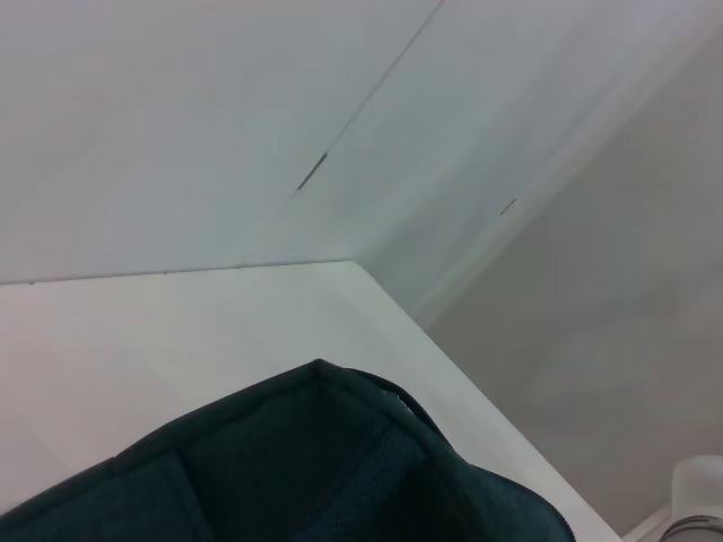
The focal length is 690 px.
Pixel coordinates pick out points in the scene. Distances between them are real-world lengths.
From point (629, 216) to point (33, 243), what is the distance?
1.36 m

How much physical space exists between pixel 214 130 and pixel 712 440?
1.42 m

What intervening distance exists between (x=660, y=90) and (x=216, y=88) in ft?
4.30

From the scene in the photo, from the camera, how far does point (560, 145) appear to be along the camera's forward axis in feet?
3.96

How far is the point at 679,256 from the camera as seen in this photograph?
4.898ft

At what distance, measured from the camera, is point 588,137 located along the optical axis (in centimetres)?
132.2

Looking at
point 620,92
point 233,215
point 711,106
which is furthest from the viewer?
point 711,106

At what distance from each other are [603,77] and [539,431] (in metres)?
0.89

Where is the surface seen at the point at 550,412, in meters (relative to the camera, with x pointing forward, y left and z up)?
(1.621, -0.460, -0.326)

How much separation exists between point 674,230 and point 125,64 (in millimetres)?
1383

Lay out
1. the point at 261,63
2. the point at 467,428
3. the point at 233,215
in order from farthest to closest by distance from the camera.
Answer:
1. the point at 467,428
2. the point at 233,215
3. the point at 261,63

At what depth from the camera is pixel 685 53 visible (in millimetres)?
1356

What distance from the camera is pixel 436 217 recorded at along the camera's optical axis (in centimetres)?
100.5

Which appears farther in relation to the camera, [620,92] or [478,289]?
[478,289]

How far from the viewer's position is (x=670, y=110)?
1.49 metres

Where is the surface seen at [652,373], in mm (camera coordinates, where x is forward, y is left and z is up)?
(1532, -658, -219)

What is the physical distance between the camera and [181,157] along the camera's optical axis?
46.8cm

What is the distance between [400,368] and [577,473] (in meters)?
1.04

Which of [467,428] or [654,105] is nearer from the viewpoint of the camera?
[467,428]

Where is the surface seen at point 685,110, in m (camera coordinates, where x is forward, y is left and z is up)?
(1.475, -0.702, 0.349)

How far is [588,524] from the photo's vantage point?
0.77m

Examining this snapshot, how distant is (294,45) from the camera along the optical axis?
0.46m

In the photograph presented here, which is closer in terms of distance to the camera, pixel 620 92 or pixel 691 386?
pixel 620 92
